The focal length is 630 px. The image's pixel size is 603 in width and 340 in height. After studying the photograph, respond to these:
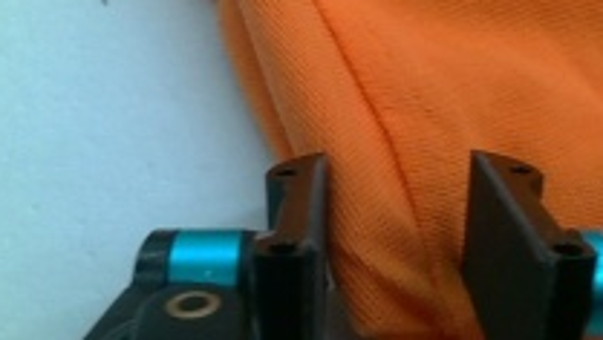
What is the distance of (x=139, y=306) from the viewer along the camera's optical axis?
0.073 metres

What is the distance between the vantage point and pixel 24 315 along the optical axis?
0.362 ft

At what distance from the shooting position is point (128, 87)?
0.140 meters

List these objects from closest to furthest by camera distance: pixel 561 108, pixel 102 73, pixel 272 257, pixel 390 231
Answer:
1. pixel 272 257
2. pixel 390 231
3. pixel 561 108
4. pixel 102 73

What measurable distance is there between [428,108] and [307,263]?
50mm

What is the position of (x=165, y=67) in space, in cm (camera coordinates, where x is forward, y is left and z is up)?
(14.3, 3.0, 2.3)

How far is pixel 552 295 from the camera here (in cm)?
7.0

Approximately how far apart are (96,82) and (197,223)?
0.043m

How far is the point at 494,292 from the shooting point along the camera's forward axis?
0.278ft

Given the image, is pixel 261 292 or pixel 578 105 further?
pixel 578 105

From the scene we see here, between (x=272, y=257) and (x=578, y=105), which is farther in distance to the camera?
(x=578, y=105)

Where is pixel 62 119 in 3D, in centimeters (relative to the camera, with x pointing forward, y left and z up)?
(13.5, 5.0, 1.0)

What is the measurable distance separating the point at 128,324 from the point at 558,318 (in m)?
0.052

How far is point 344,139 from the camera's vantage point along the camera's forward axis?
0.103 meters

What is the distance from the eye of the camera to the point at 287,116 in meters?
0.112

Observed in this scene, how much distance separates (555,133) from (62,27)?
111 mm

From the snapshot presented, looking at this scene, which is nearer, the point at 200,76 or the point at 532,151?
the point at 532,151

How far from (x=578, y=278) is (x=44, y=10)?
0.438ft

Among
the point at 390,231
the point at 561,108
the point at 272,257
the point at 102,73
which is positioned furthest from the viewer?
the point at 102,73

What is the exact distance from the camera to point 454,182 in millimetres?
104

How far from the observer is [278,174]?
0.095m

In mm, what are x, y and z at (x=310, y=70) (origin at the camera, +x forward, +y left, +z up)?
(110, -2, 17)

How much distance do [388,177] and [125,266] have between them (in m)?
0.051
